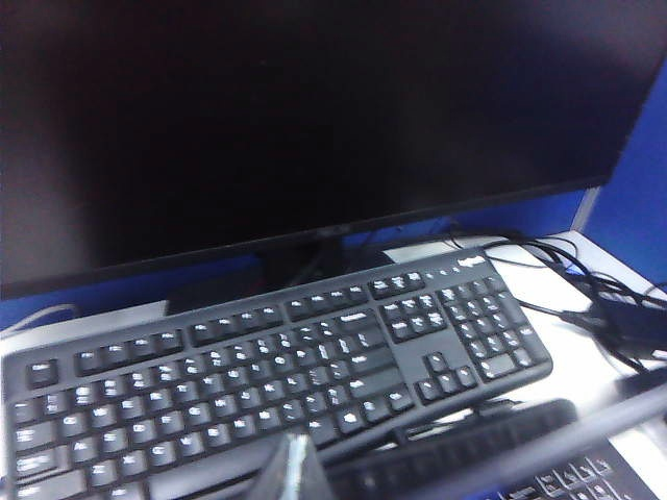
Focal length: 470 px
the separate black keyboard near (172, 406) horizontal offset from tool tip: left by 11.9 centimetres
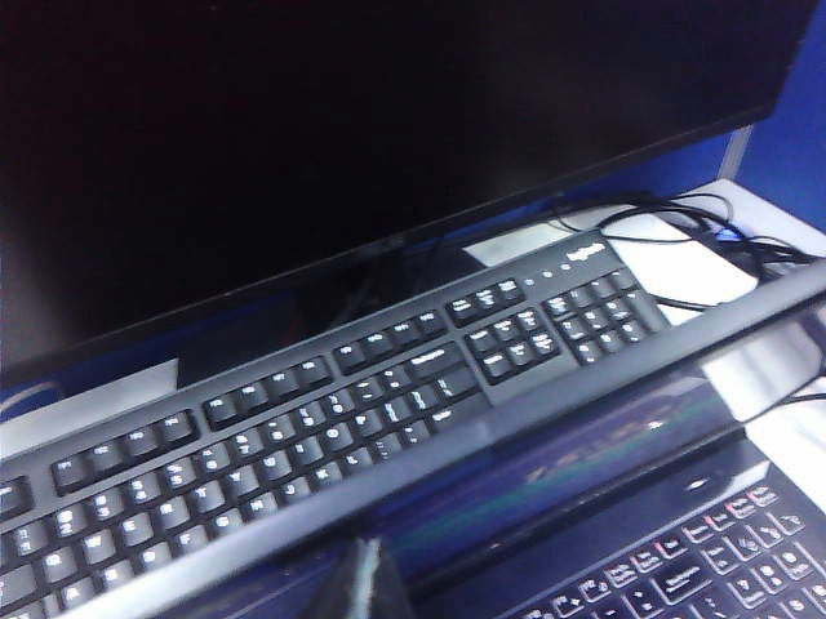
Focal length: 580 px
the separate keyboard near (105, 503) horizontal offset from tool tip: left by 16.4 centimetres
